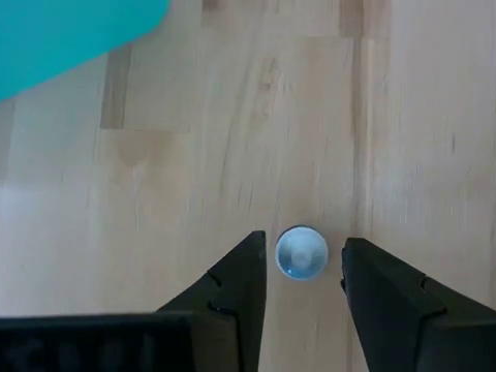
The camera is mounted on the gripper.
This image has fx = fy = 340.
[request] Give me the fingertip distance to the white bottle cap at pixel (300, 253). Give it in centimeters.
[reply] The white bottle cap at pixel (300, 253) sits 0.4 cm from the gripper's fingertips.
